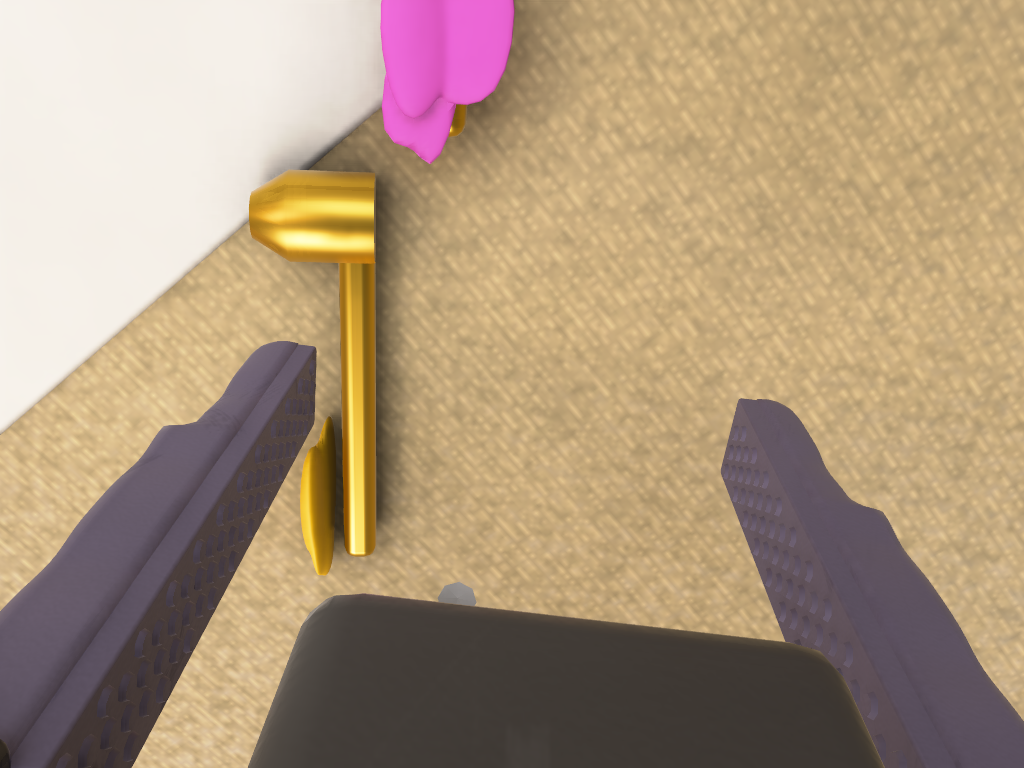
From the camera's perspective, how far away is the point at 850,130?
0.606 ft

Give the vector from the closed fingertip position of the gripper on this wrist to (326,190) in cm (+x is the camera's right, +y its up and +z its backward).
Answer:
(-4.1, 4.5, -1.1)

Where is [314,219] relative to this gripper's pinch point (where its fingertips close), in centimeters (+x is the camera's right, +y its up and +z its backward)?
(-4.3, 3.9, -1.0)

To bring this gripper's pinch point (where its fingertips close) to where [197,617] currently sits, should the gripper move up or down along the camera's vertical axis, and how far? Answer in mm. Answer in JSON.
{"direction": "down", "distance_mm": 25}

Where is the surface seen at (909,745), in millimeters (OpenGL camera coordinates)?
(41, -37, -89)

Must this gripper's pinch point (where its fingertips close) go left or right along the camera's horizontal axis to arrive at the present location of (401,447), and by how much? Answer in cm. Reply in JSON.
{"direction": "left", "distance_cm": 3.0}

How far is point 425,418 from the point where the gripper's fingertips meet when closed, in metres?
0.052

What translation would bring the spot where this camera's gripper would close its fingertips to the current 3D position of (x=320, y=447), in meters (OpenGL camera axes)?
(-0.048, -0.010, -0.039)

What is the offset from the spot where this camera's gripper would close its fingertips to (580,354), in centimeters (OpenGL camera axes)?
(1.4, 1.2, -3.8)

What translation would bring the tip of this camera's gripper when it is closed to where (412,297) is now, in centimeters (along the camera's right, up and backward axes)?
(-2.5, 2.5, -3.3)

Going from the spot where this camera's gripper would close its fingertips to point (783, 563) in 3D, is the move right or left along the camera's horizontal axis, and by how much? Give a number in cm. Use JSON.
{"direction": "right", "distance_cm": 3.8}

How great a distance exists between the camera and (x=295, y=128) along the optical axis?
185 mm

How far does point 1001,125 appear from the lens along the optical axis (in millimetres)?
184

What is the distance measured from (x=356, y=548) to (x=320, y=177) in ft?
0.303

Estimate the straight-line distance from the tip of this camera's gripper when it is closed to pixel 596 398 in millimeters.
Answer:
47

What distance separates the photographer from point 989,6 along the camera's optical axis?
0.572ft

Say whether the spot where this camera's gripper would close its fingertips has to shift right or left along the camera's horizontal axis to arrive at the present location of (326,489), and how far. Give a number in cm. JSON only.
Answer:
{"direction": "left", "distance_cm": 4.8}

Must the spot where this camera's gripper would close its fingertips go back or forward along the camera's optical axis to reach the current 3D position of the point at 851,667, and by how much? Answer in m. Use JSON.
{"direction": "back", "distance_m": 0.064}
